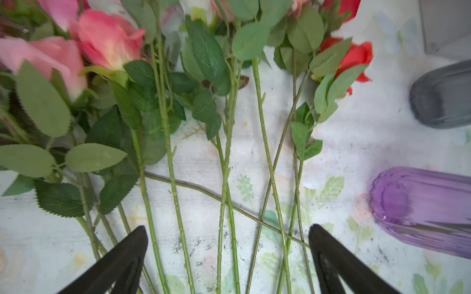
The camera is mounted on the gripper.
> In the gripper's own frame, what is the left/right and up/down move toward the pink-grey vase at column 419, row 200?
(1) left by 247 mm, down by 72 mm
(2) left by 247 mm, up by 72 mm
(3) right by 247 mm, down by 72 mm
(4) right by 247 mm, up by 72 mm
3
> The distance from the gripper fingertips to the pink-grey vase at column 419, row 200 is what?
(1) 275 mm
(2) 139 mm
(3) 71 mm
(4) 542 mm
1
